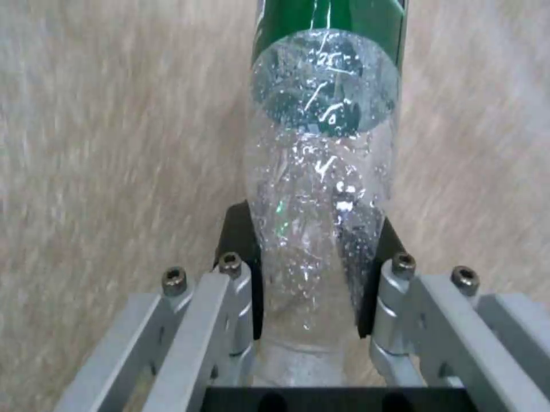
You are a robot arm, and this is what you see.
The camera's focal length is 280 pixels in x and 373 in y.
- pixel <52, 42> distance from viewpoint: 5.4 in
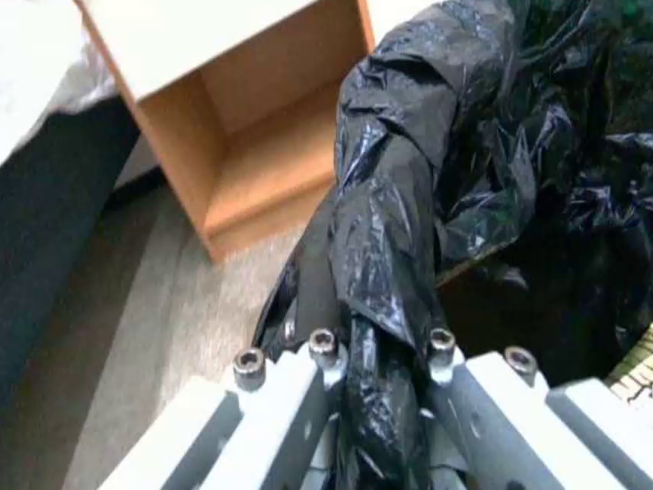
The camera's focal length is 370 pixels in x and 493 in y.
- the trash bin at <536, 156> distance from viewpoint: 7.2 in
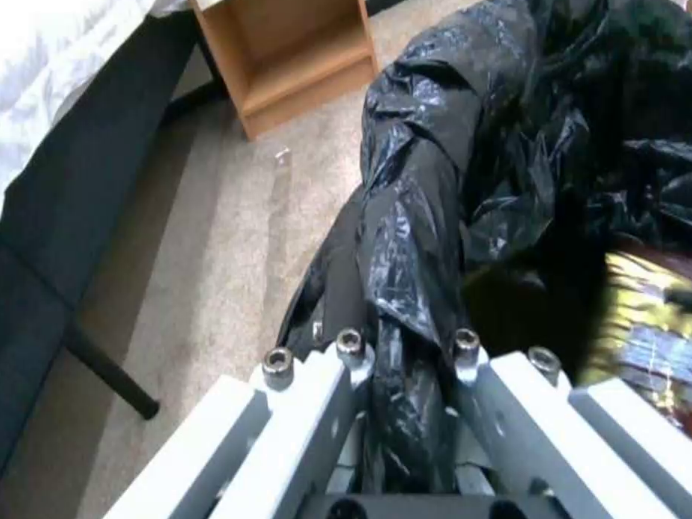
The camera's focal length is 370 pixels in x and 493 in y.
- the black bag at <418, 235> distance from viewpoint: 4.0 in
